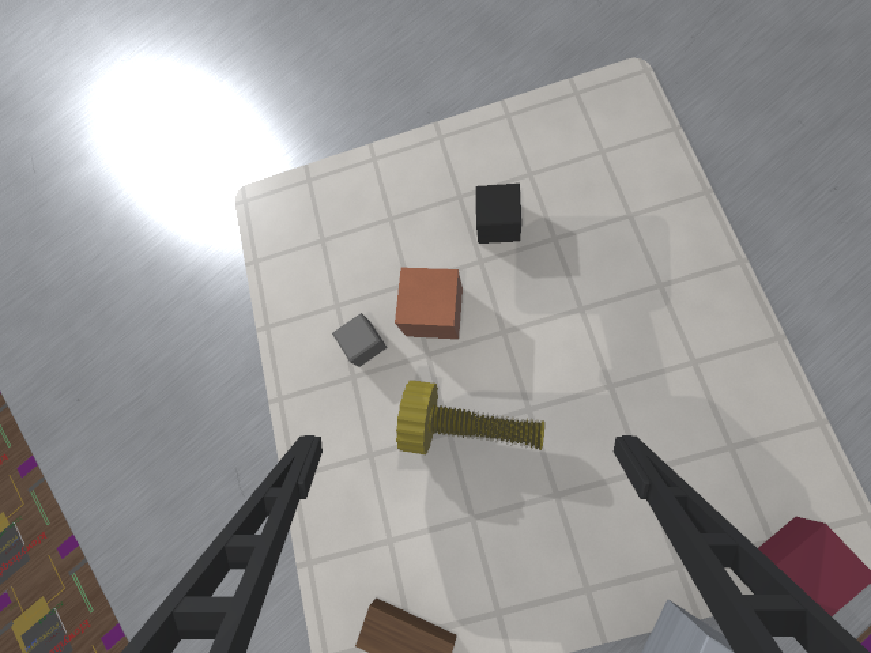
Input: Relative to the claw's center line in the wrist camera, how far up or down is the block at 818,562?
(1) up 4 in
(2) down 4 in
Output: 2
Input: pointing line of jaws within 1.7 in of the bolt at 455,422
(1) Yes
(2) No
Output: 2
Input: Tell me the end-effector-frame translation to the block at 400,631.
(1) right 1 in, down 6 in, forward 2 in
(2) right 1 in, up 6 in, forward 2 in
(3) left 1 in, down 6 in, forward 2 in
(4) left 1 in, up 6 in, forward 2 in
Output: 3
Input: fingertips to the block at 498,212, forward component along the tool axis only?
(1) 7 in
(2) 15 in
Output: 1
Input: Looking at the wrist feed, should the fingers be moved up or down to point at the block at 498,212?
(1) up
(2) down
Output: 1
Input: Estimate the distance from the camera to the bolt at 455,422.
(1) 5 in
(2) 10 in
Output: 2
Input: How far should you strafe to line up with the block at 359,340?
(1) right 2 in
(2) left 2 in
Output: 2
Input: How should I move — left/right, up/down — so the gripper aims at point 413,557?
(1) left 1 in, down 5 in
(2) left 1 in, up 5 in
(3) right 1 in, down 5 in
(4) right 1 in, up 5 in
Output: 1
